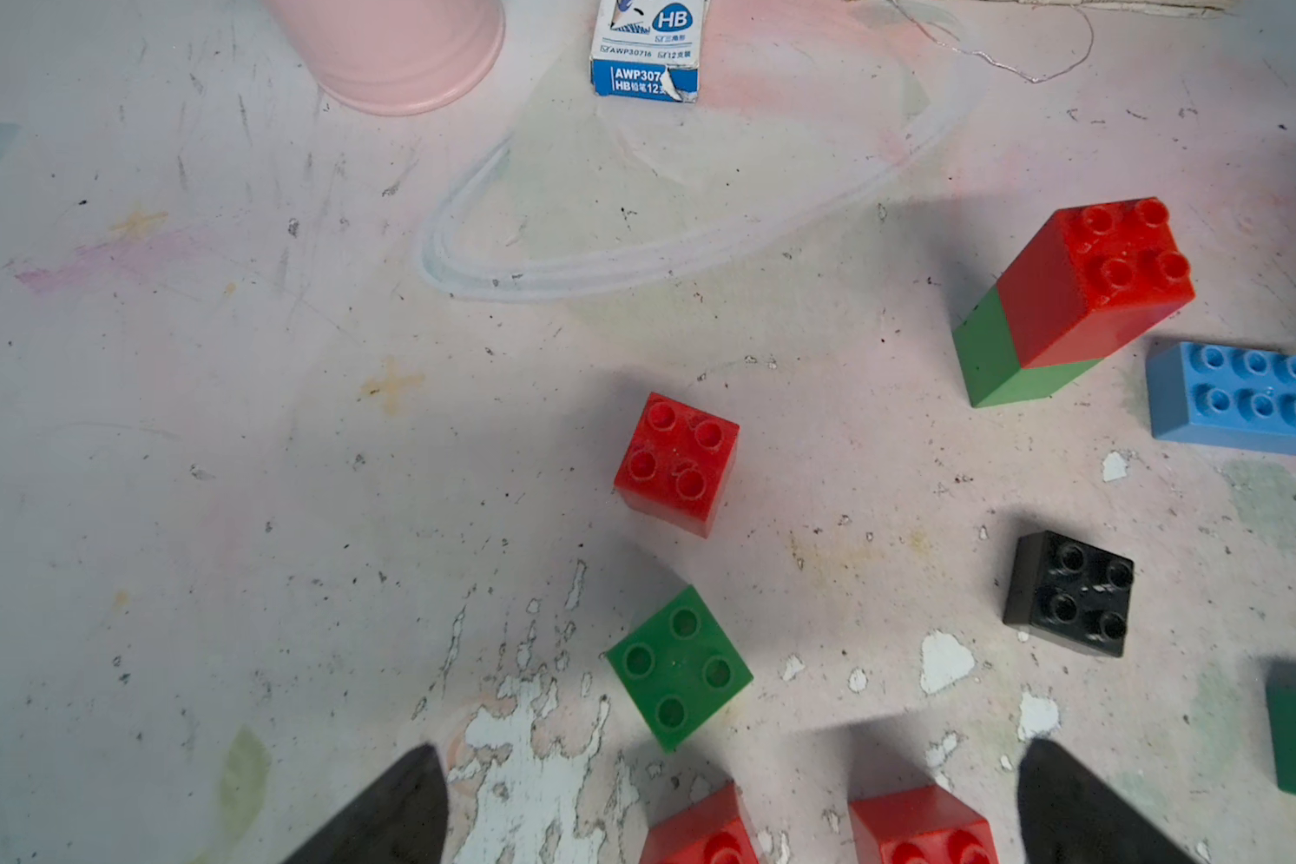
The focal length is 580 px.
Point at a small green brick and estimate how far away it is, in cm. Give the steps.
Location: (677, 662)
Endpoints: (633, 700), (727, 638)
Size in pixels = sqrt((727 - 633)**2 + (700 - 638)**2) = 113 px
Actual size ~ 3.1 cm
Distance = focal length * actual size / size in pixels = 580 * 3.1 / 113 = 15.9 cm
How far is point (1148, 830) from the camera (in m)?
0.072
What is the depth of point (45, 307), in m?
0.242
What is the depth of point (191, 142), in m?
0.265
